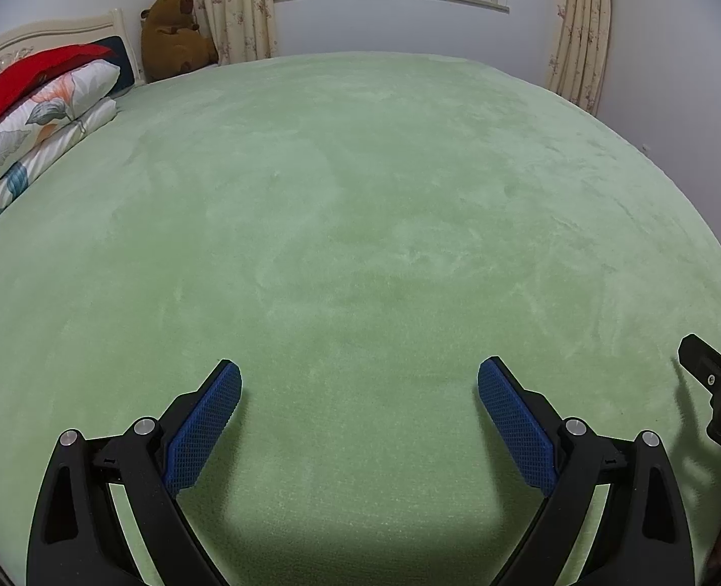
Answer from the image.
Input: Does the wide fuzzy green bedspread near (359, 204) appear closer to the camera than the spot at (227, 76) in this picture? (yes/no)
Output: yes
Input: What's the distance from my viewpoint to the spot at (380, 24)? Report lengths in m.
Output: 1.363 metres
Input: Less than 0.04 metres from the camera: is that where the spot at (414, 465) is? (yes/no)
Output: no
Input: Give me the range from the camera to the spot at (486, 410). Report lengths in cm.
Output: 11.0 centimetres
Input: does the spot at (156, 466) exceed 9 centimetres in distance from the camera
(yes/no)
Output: no
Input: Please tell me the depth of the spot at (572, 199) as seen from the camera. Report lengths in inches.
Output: 8.6 inches
